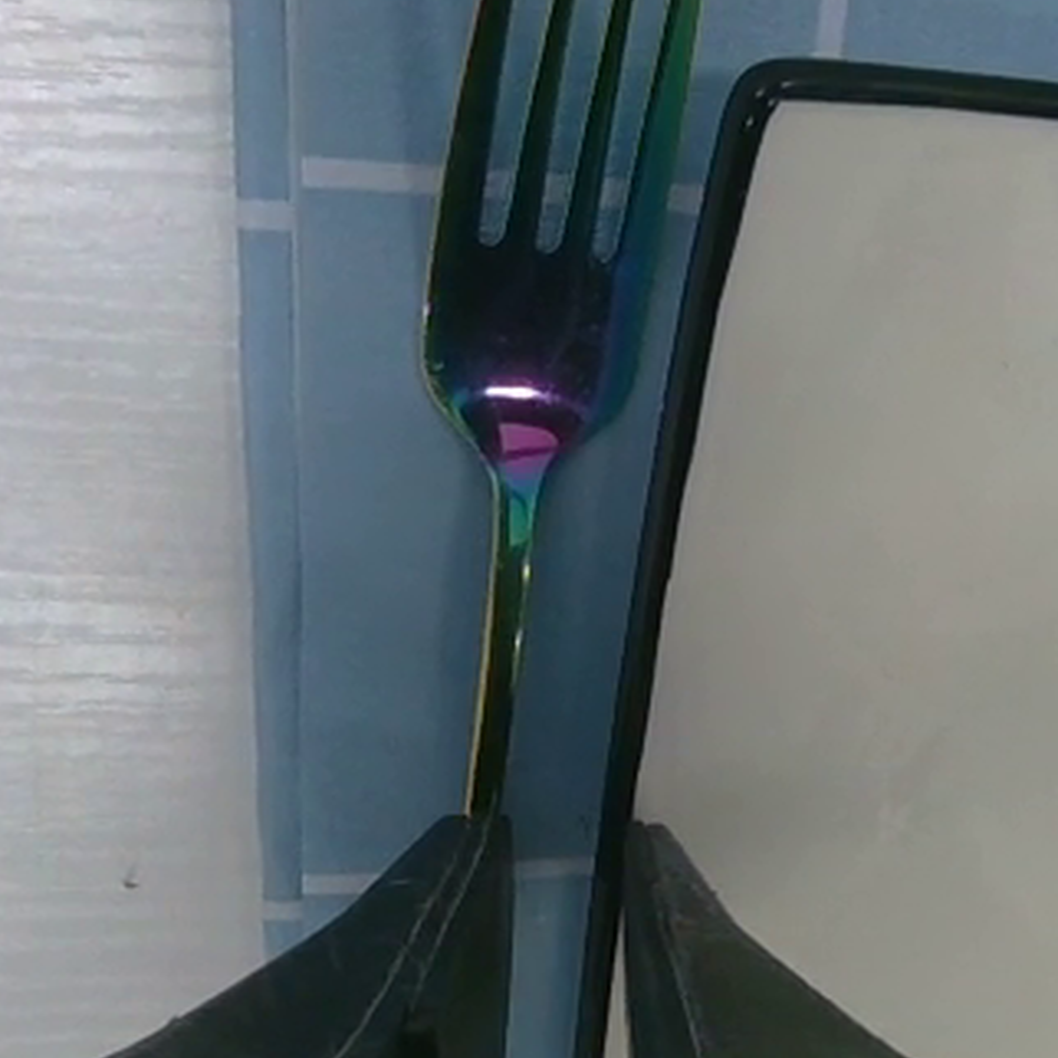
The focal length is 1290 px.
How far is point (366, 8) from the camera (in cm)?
12.5
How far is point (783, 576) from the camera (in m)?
0.151
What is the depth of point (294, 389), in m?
0.139
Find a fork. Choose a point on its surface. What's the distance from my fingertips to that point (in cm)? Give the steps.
Where the fingertips would meet: pixel (559, 836), depth ≈ 15.0 cm
Fork: pixel (530, 323), depth ≈ 13.7 cm
Forward = object depth − fingertip depth = 13.7 − 15.0 = -1.3 cm
Right of the fingertips ≈ -0.3 cm
Down from the fingertips ≈ -5.6 cm
Distance = √(forward² + right² + down²) = √((-1.3)² + (-0.3)² + (-5.6)²) = 5.8 cm
